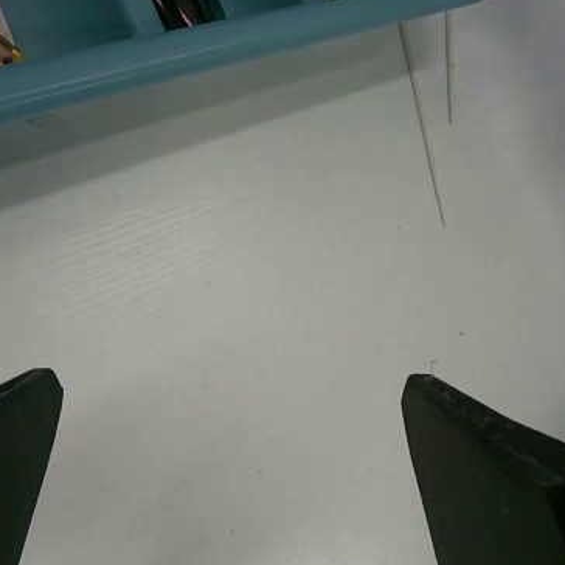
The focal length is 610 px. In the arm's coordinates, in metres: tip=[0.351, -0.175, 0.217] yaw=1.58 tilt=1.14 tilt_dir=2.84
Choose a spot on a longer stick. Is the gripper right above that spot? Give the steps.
Longer stick: at (426, 143)
Spot straight below the gripper: (32, 398)
Offset right in the image ≈ 0.295 m
Offset up in the image ≈ 0.212 m
Image right, in the arm's axes = (cos(yaw), sin(yaw)) = (cos(1.58), sin(1.58)) = (-0.009, 1.000)
Image up, in the arm's axes = (-sin(yaw), cos(yaw)) = (-1.000, -0.009)
Move = offset right × image right + offset up × image up = 0.295 × (-0.009, 1.000) + 0.212 × (-1.000, -0.009) = (-0.215, 0.293) m
Goal = tip + move = (0.351, -0.175) + (-0.215, 0.293) = (0.136, 0.118) m
Distance to move = √((-0.215)² + 0.293²) = 0.363 m
Lined up (within 0.02 m)? 0.363 ≥ 0.02, so no
